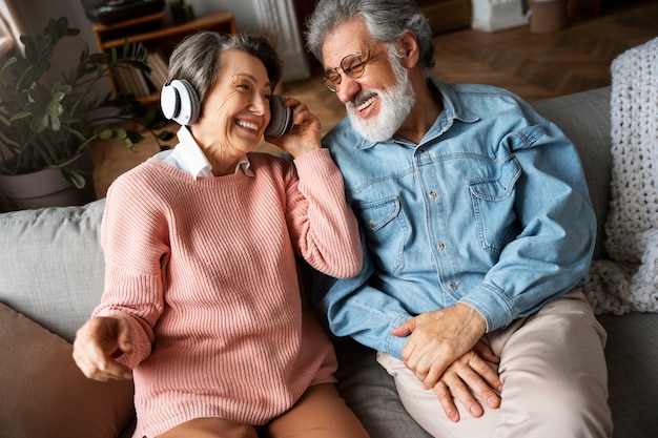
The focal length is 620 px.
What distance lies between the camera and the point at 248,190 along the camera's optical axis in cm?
146

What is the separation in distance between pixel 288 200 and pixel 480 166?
48cm

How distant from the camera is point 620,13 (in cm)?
545

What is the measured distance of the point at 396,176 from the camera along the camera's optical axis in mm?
1557

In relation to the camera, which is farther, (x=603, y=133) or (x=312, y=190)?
(x=603, y=133)

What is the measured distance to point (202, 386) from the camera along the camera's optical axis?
1.33m

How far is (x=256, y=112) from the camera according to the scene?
143 cm

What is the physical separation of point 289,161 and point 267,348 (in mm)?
488

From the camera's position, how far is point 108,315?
1217 mm

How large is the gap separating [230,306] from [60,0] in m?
3.96

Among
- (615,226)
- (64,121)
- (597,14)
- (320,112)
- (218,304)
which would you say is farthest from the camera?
(597,14)

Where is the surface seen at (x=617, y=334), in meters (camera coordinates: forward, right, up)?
(1.59, 0.74, -0.30)

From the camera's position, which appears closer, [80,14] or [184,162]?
[184,162]

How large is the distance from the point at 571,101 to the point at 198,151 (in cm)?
109

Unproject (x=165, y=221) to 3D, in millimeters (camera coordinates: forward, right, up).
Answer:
(1318, -349, -4)

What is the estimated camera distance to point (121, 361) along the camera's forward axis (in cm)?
123

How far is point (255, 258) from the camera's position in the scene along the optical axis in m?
1.38

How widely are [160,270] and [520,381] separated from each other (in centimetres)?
78

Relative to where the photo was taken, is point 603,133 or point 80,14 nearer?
point 603,133

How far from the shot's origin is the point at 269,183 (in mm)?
1473

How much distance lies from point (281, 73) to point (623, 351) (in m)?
1.10

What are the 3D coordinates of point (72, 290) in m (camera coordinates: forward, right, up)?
(1.54, -0.64, -0.18)

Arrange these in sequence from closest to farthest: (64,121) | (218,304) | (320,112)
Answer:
(218,304), (64,121), (320,112)
